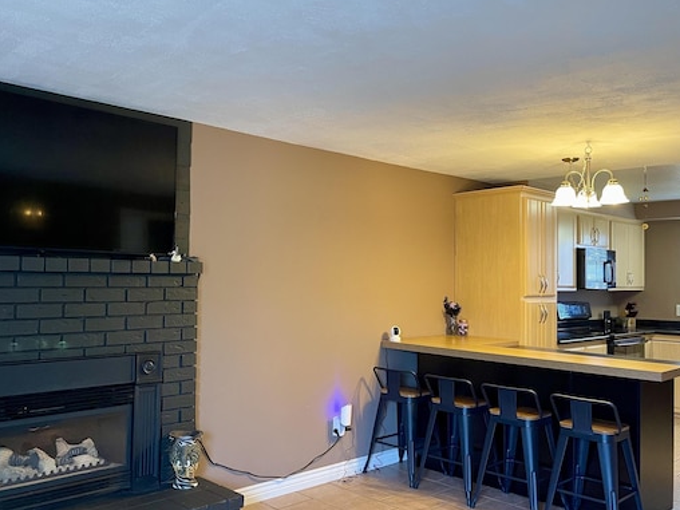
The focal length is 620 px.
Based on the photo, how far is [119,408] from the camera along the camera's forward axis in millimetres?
3190

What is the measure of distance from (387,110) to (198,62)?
3.61ft

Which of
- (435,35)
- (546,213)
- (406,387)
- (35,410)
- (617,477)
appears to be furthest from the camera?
(546,213)

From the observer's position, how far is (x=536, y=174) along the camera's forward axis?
5293mm

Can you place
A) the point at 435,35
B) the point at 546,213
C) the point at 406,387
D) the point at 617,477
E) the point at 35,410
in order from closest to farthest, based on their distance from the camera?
the point at 435,35 → the point at 35,410 → the point at 617,477 → the point at 406,387 → the point at 546,213

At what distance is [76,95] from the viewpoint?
121 inches

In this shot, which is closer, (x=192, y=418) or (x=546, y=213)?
(x=192, y=418)

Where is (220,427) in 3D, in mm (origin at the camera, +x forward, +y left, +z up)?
(3694, 723, -1042)

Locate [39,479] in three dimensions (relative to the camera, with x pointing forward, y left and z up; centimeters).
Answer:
(291, 145, -109)

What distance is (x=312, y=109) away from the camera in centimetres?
329

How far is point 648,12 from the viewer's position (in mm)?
2132

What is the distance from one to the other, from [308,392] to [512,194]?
2.31 metres

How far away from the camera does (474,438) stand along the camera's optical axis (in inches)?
174

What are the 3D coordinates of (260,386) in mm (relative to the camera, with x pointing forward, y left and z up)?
(3908, 507, -835)

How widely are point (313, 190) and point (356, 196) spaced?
1.39ft

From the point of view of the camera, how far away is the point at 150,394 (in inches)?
130

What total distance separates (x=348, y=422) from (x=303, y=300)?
0.97m

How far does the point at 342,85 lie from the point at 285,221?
4.53ft

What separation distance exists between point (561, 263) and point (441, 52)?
13.5ft

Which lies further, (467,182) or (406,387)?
(467,182)

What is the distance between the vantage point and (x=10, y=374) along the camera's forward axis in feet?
9.15

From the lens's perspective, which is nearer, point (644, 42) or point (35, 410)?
point (644, 42)

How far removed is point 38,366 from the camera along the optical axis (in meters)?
2.87
